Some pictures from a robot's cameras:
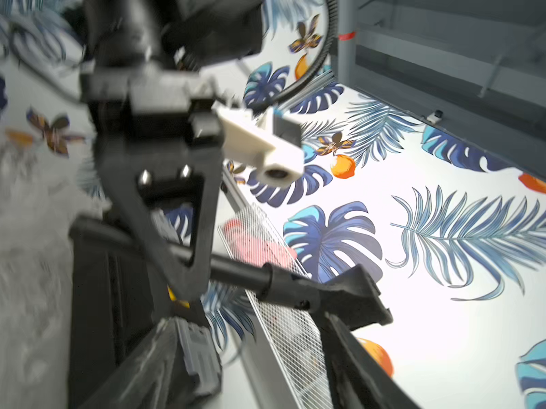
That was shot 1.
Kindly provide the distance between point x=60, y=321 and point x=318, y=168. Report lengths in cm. 68 centimetres.
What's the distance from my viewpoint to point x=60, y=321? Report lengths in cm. 38 centimetres.
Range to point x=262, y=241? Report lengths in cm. 51 centimetres.
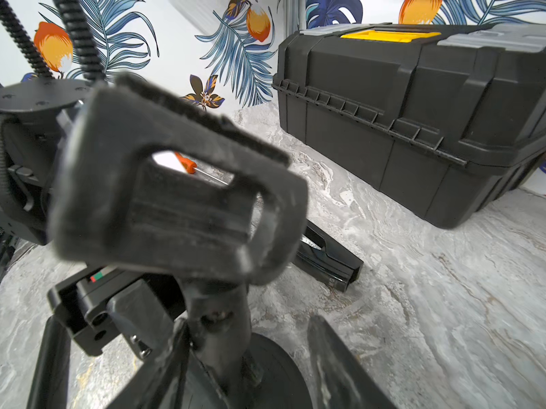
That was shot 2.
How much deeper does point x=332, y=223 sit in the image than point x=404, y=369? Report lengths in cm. 13 centimetres.
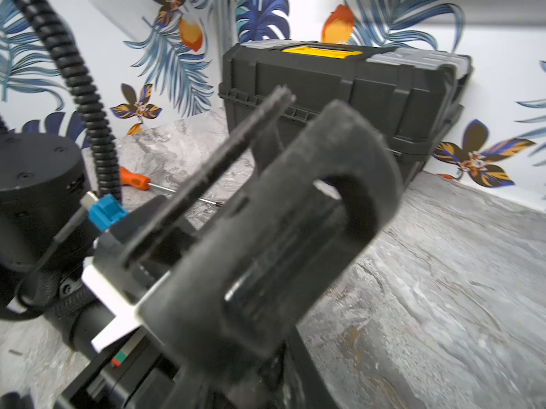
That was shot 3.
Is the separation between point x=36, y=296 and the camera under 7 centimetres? Nope.
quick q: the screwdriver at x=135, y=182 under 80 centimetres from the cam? Yep.
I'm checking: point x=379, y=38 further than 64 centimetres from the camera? Nope.
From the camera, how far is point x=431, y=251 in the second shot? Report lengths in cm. 30 centimetres.
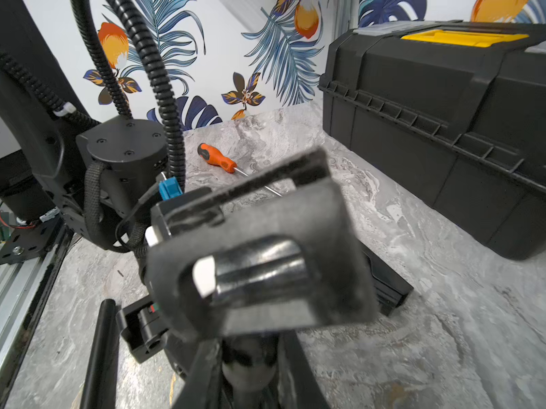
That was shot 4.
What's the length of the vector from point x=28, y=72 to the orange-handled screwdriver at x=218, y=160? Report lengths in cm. 32 centimetres.
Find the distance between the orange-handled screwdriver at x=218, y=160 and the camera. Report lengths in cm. 46 centimetres.
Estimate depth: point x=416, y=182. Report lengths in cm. 37 centimetres.
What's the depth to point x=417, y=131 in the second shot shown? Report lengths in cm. 28 centimetres.
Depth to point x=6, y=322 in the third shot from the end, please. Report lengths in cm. 23 centimetres.
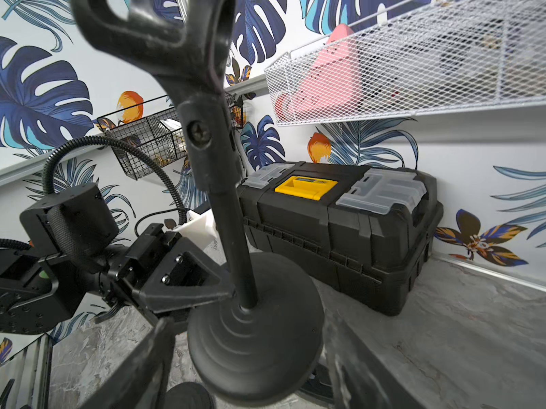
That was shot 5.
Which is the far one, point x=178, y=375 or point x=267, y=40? Point x=267, y=40.
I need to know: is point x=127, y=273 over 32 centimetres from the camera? Nope.
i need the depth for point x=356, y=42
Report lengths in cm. 35 centimetres.
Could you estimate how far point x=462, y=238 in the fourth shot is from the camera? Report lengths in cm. 32 centimetres.
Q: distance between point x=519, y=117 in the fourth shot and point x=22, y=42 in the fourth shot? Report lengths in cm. 42 centimetres.
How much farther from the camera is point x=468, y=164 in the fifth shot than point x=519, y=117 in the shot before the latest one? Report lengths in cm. 18 centimetres.
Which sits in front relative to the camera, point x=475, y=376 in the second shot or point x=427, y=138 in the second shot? Point x=475, y=376 in the second shot.
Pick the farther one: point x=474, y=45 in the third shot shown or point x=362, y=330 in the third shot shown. Point x=474, y=45 in the third shot shown.
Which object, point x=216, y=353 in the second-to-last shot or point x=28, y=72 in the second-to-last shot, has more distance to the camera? Point x=28, y=72 in the second-to-last shot.
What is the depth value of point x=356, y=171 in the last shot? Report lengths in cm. 49 centimetres.
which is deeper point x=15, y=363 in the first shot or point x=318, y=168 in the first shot Point x=318, y=168 in the first shot.
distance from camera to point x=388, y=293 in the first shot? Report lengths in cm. 49 centimetres.
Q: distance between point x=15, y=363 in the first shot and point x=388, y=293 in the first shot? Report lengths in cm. 63 centimetres.
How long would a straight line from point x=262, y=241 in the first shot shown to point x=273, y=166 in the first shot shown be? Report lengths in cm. 35 centimetres.
